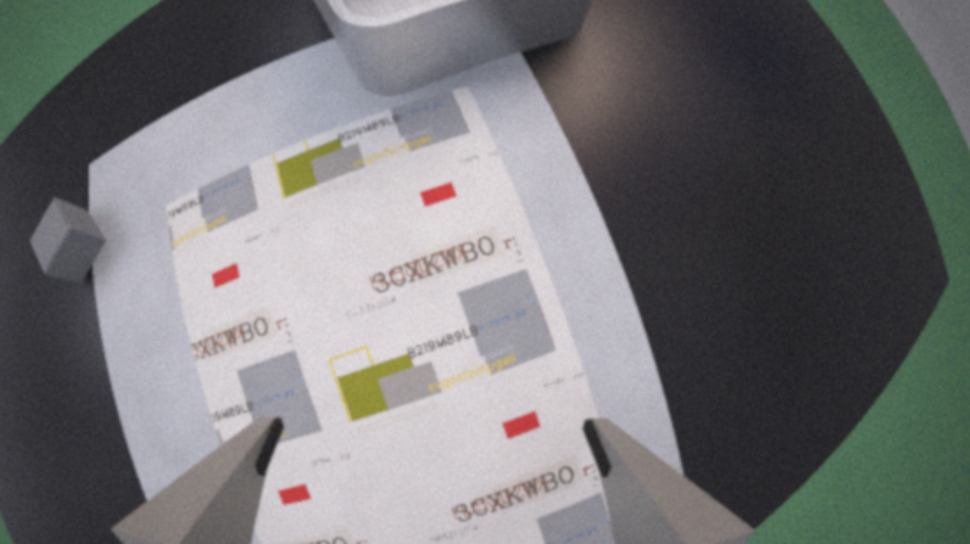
To bring the tool in line with the cube, nudge it left.
Distance from the fingertips to the sheet of paper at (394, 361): 9.9 centimeters.
Relative to the gripper, pixel (517, 146) is on the right.
The separation between the fingertips and pixel (731, 298) measures 21.1 centimeters.
Seen from the wrist camera, pixel (729, 455) is offset from the fingertips by 18.4 centimeters right.
To point straight at the cube, the robot's hand shifts in its camera picture up.
